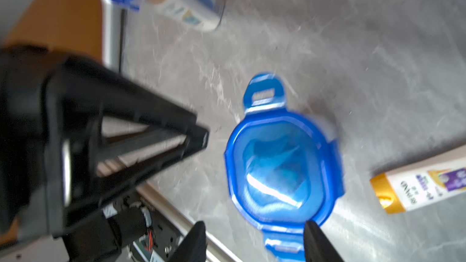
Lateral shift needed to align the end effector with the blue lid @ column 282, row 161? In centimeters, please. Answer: Probably 1.8 cm right.
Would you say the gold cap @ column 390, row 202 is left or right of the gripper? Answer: Easy: right.
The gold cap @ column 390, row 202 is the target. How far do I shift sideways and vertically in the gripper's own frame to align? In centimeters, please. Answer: The gripper should go 14.4 cm right and 8.8 cm down.
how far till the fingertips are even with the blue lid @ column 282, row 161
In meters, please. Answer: Approximately 0.049 m.
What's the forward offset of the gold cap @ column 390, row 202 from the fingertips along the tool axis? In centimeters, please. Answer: Around 9.6 cm to go.
